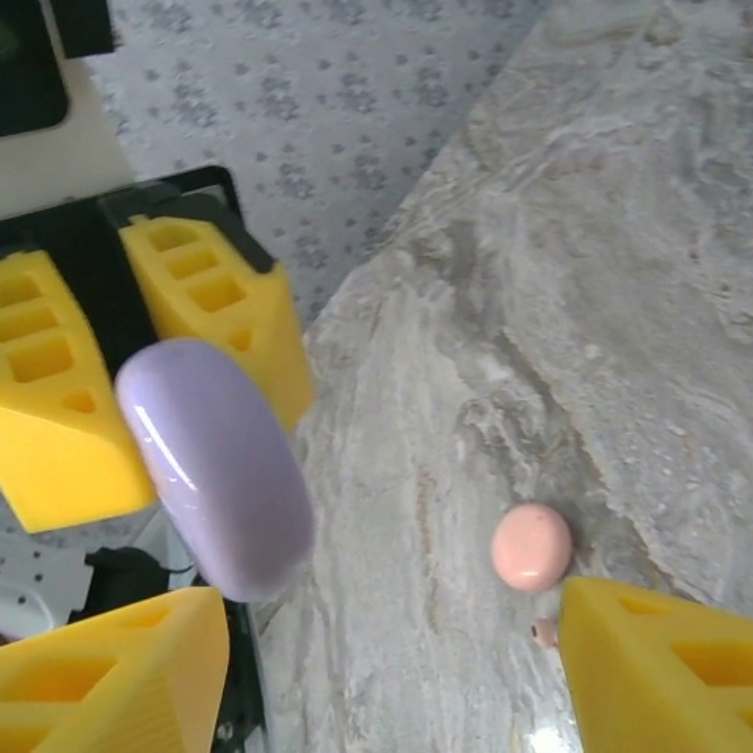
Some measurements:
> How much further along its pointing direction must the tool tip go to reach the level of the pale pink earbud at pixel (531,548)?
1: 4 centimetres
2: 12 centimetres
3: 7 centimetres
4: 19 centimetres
4
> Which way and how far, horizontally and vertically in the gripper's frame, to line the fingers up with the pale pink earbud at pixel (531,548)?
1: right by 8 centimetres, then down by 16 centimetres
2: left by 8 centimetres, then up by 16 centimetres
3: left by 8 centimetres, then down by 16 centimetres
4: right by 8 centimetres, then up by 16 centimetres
1
